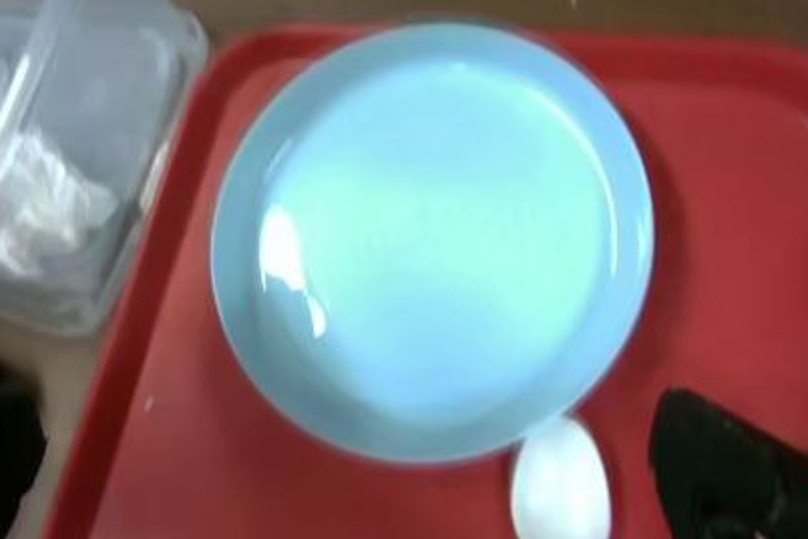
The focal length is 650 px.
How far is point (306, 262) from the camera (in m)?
0.30
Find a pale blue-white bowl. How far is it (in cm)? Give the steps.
Pixel: (431, 262)
Opposite edges: (212, 243), (652, 243)
Span in the image = 652 − 212 = 440 px
True span ≈ 18.4 cm
Distance = focal length × true span / span in the image = 650 × 18.4 / 440 = 27.2 cm
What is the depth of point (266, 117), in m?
0.32
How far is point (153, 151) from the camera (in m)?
0.35
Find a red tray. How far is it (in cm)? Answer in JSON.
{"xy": [764, 330], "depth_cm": 23.2}
